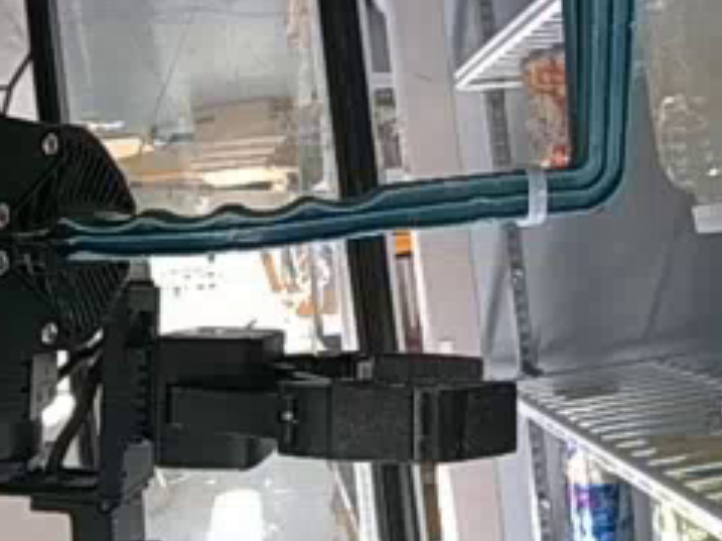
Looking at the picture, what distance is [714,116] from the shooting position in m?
0.371

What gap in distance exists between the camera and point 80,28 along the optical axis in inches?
33.28

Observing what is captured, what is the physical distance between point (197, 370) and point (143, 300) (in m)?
0.058

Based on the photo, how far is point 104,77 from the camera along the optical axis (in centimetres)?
84.9

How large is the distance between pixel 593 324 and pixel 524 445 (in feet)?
0.438

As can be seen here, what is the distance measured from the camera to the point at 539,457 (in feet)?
2.060

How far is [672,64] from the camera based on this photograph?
1.242ft

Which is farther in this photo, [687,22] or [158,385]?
[687,22]

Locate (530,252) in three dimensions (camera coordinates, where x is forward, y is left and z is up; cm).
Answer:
(63.4, -16.1, 1.8)

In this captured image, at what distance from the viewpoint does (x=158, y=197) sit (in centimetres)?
85.5

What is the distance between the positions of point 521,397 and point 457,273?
15.1 cm

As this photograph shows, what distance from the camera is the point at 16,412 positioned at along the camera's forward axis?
0.991 feet

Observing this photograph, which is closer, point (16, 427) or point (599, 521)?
point (16, 427)

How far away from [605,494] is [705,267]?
0.253 metres

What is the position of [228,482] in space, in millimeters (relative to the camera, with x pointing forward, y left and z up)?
(855, 173, -273)

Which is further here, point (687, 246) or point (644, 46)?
point (687, 246)

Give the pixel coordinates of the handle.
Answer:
(297, 225)

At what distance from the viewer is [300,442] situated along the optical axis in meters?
0.245
